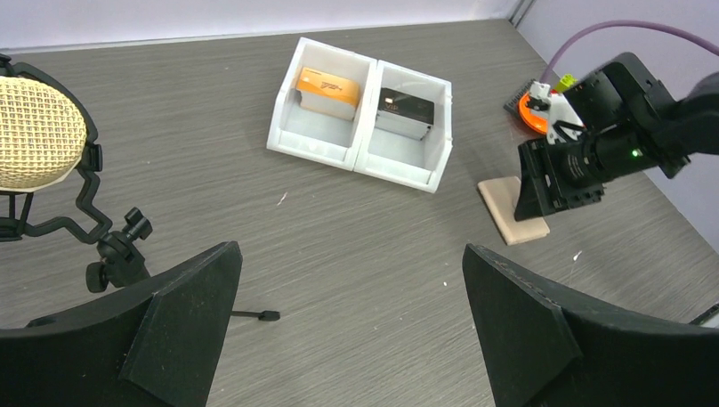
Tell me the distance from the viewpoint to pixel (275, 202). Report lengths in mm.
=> Approximately 503 mm.
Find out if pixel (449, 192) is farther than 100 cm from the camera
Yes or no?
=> No.
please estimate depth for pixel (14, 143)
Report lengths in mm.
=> Approximately 151 mm.
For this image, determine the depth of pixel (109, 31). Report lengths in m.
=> The camera is 0.579 m from pixel (109, 31).
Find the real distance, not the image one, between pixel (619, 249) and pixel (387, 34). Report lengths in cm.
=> The distance is about 56.6 cm.
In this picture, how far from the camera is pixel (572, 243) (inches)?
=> Its depth is about 23.3 in.
